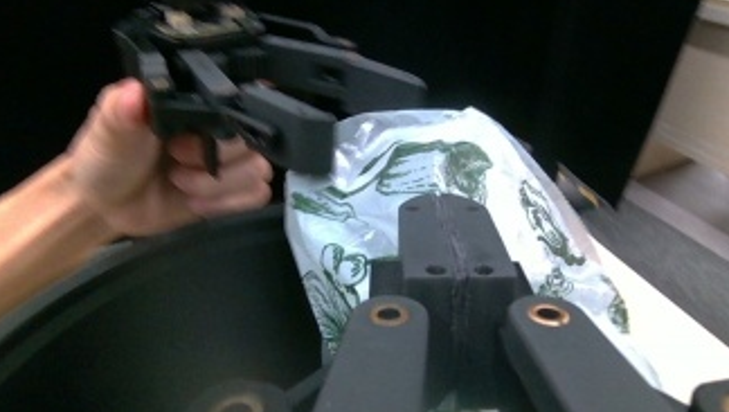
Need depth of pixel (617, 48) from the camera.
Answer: roughly 52.9 inches
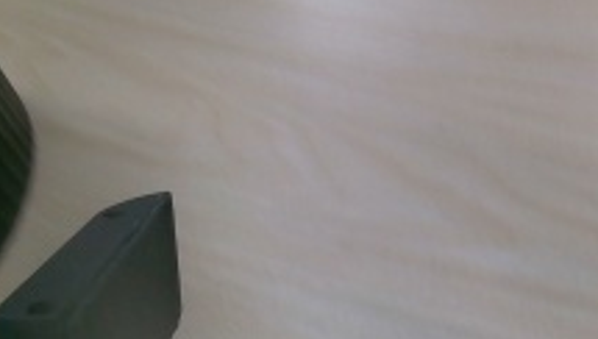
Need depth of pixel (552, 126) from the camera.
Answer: roughly 7.8 inches
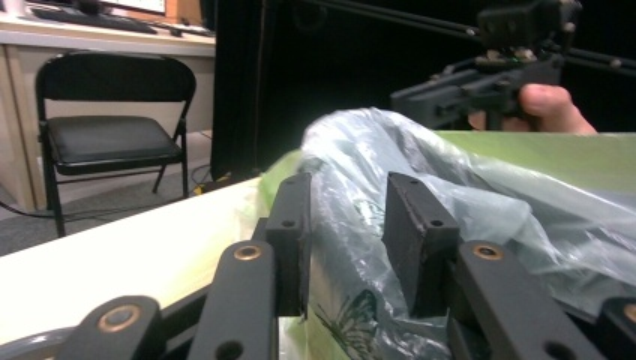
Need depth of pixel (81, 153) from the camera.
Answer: roughly 41.7 inches
